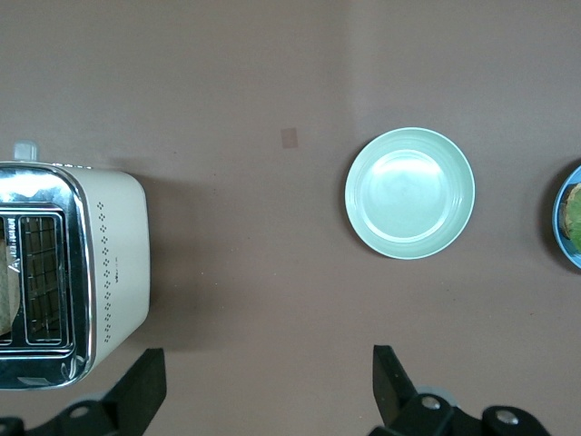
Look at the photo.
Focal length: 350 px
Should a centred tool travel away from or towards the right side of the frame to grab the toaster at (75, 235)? away from
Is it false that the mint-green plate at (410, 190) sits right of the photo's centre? no
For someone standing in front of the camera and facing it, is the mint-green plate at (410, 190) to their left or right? left
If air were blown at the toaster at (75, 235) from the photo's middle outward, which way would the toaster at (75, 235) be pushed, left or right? left
